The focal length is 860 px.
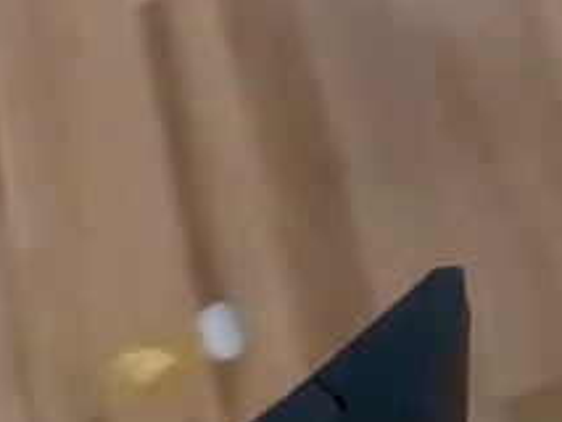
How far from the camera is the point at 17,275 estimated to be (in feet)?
1.574

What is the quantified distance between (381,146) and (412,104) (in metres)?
0.026

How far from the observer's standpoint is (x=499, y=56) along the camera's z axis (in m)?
0.412

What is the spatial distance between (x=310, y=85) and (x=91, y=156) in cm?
12.0

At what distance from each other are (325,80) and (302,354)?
5.37 inches

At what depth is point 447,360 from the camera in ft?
0.265

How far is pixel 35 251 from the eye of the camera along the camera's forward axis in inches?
18.83

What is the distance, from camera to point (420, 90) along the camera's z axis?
0.423 m

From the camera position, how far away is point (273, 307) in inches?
17.06

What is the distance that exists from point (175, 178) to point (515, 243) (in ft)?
0.578

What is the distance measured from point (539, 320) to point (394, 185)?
0.315 ft

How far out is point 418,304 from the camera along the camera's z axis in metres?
0.093

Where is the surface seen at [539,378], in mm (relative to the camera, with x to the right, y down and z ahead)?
(120, 79, 388)

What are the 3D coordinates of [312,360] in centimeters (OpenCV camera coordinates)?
(1.7, 7.1, 42.4)

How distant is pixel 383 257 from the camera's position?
1.373ft

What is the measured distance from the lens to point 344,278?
1.390 feet

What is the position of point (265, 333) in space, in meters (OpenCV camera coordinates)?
(-0.005, 0.059, 0.433)

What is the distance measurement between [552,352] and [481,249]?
59 millimetres
